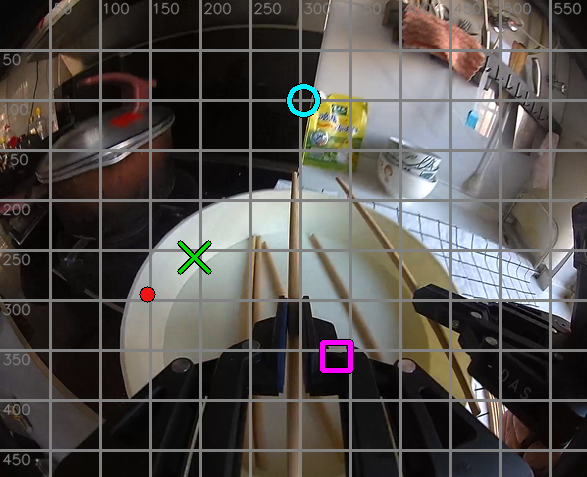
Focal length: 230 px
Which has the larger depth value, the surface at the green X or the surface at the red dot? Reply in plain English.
Farther: the surface at the green X

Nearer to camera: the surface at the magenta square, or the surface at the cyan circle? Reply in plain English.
The surface at the magenta square is nearer.

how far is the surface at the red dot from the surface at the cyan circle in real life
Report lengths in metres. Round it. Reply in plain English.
The distance is about 0.39m.

